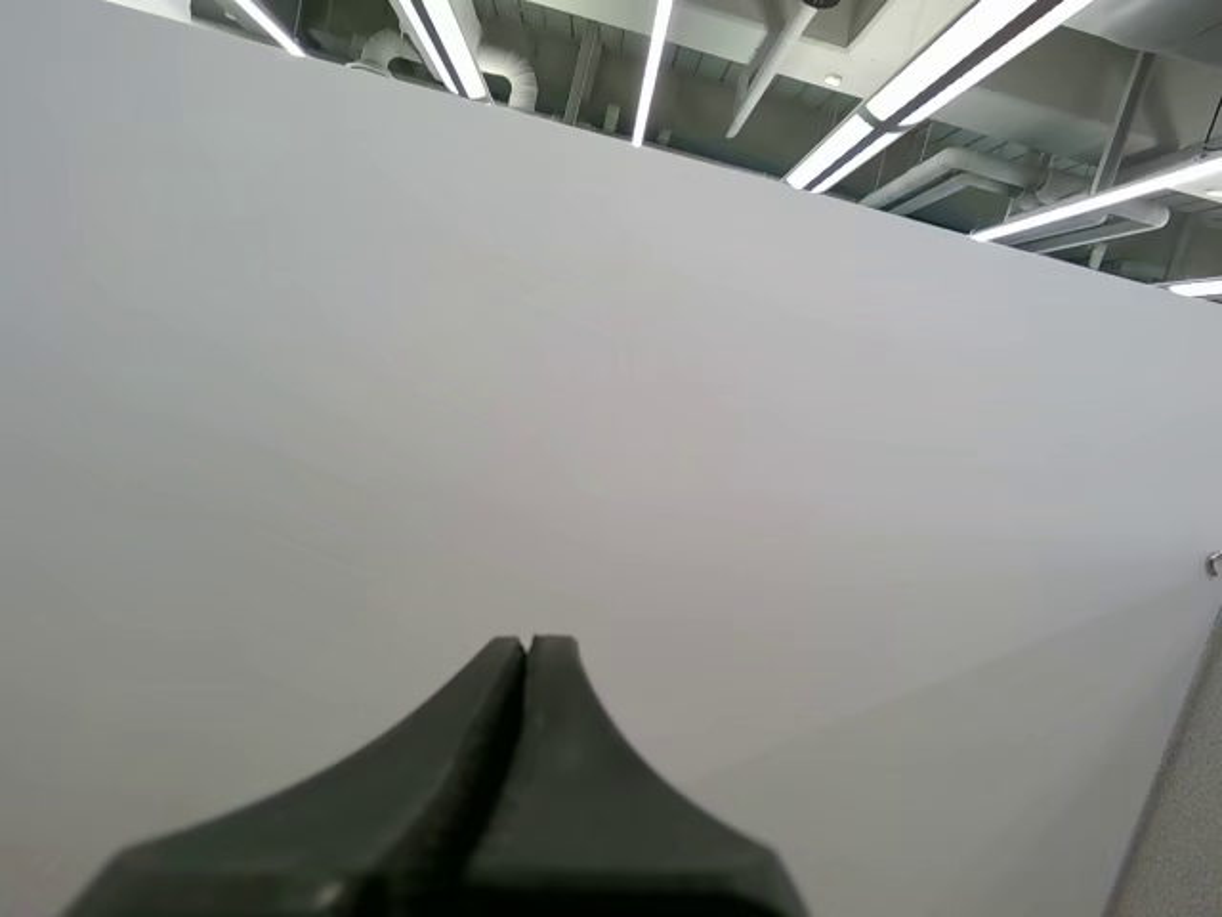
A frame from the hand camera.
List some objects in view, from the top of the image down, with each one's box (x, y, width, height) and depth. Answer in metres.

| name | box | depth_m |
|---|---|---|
| linear ceiling light | [632, 0, 42, 147] | 3.280 |
| linear ceiling light | [785, 0, 307, 193] | 2.121 |
| white ceiling pipe | [726, 0, 91, 138] | 4.097 |
| white ceiling pipe | [349, 29, 71, 46] | 4.035 |
| white ceiling pipe | [477, 44, 61, 69] | 4.067 |
| white ceiling pipe | [861, 147, 180, 63] | 4.249 |
| linear ceiling light | [972, 157, 250, 84] | 3.418 |
| white ceiling pipe | [890, 172, 120, 44] | 4.351 |
| white ceiling pipe | [1018, 203, 152, 51] | 3.967 |

